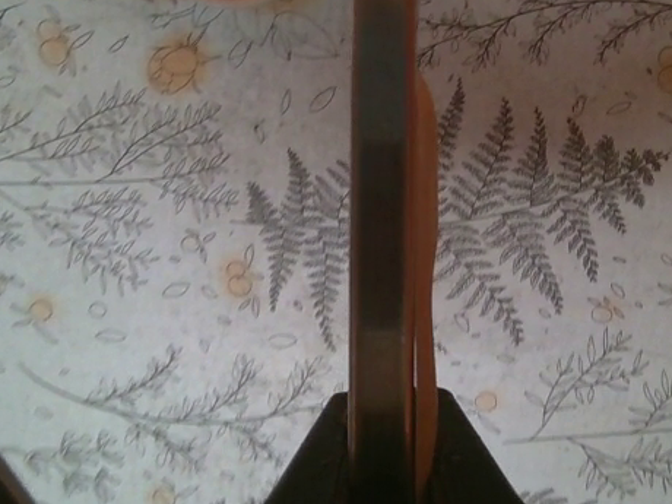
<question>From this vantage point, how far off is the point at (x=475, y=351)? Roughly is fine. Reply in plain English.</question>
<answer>From the lens, the point at (x=475, y=351) is about 22cm away.</answer>
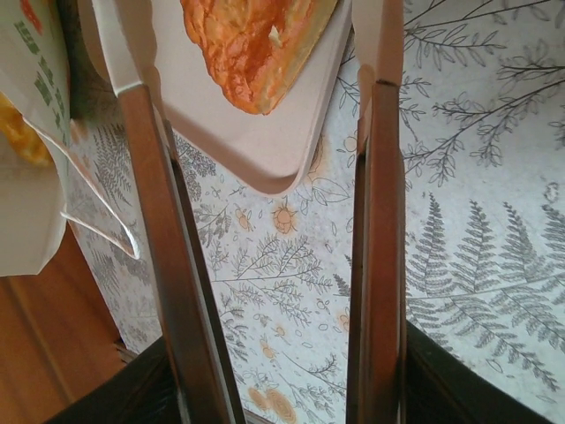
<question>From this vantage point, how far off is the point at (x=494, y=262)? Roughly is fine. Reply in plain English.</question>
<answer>From the lens, the point at (x=494, y=262) is about 15cm away.</answer>
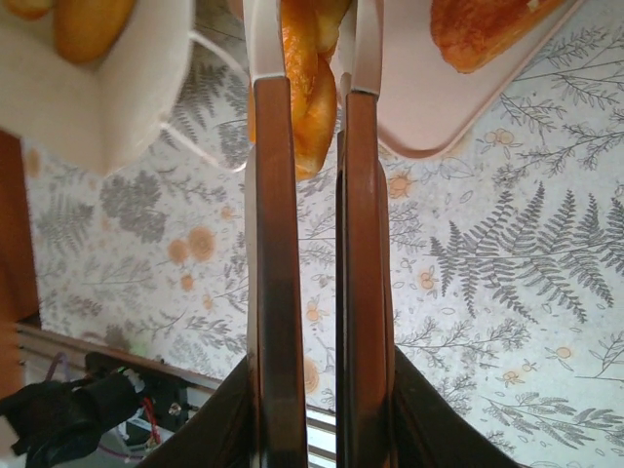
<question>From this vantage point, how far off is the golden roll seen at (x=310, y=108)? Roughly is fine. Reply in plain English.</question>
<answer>From the lens, the golden roll seen at (x=310, y=108) is about 13cm away.</answer>
